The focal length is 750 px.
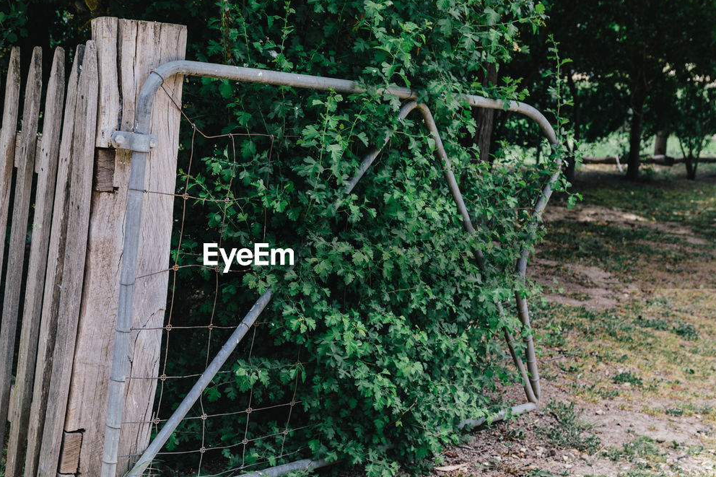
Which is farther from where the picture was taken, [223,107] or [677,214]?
[677,214]

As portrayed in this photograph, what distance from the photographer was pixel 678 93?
721 inches

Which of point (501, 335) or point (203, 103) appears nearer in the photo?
point (203, 103)

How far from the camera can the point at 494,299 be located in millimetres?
4166

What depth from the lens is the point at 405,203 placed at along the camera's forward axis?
3.60 m

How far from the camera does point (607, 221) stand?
13221 millimetres

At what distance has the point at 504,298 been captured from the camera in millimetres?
4201

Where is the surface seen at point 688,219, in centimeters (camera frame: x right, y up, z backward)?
(600, 35, -1407)

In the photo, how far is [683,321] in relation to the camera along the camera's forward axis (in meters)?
7.67

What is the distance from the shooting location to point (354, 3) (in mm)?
3571

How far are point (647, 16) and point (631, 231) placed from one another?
4.79m

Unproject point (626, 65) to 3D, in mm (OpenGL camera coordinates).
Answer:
(5525, 3573, -15968)

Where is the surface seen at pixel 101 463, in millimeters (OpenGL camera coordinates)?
(-1054, -925, -3031)

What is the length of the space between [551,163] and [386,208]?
1368 millimetres

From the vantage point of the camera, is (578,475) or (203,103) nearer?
(203,103)

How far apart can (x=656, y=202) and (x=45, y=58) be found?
13511 millimetres

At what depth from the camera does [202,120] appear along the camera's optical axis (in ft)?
11.4

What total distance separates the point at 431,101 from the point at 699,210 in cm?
1284

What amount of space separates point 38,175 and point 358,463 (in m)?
2.06

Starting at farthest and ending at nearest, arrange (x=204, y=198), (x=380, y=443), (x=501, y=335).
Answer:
(x=501, y=335) > (x=380, y=443) > (x=204, y=198)

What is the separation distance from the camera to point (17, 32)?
4118mm

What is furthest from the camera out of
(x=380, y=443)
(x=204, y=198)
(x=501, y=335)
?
(x=501, y=335)
